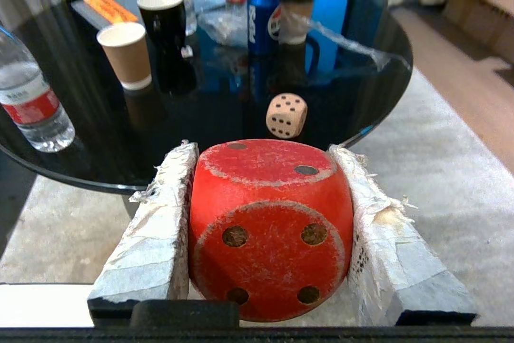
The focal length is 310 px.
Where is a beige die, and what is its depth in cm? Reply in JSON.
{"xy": [287, 111], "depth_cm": 43.9}
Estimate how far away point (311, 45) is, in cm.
65.4
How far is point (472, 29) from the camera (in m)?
1.498
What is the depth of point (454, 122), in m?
1.111
